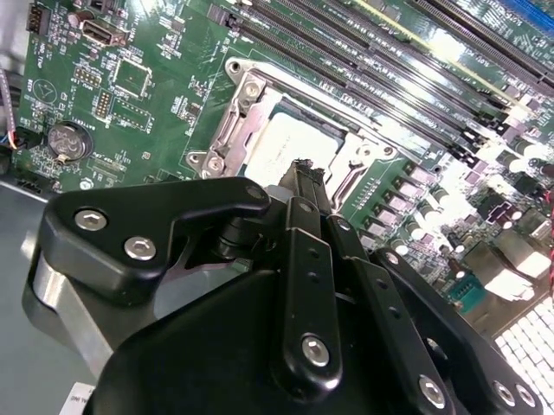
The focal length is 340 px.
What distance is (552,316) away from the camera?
0.188 metres

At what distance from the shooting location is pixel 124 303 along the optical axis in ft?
0.231

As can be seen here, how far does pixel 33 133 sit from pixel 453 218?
25.2cm

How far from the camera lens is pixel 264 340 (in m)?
0.070

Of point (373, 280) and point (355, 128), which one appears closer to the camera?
point (373, 280)

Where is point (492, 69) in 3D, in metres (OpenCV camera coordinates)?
(0.107, -0.068, 0.169)

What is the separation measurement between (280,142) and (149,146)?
0.075 m

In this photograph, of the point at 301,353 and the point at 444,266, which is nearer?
the point at 301,353

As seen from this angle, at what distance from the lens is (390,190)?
0.666 feet

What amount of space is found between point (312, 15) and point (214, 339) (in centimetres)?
14.9

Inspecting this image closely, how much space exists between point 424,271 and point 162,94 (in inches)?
7.85

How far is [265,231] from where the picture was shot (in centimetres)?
11.1

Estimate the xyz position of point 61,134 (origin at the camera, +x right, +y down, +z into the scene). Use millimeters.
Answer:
(-117, -39, 185)

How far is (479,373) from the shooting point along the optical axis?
0.269 ft

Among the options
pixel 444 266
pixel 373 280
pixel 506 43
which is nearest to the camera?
pixel 373 280

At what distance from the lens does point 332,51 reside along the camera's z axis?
0.540 ft

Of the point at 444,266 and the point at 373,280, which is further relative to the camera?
the point at 444,266

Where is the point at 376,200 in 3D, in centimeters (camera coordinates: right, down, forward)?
(6.1, -0.3, 20.7)

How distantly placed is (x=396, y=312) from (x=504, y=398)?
30mm

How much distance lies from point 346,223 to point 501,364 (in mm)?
62

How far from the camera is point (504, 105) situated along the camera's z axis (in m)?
0.170

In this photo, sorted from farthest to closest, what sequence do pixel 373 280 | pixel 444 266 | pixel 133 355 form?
pixel 444 266 → pixel 373 280 → pixel 133 355

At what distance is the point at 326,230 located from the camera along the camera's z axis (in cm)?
12.1
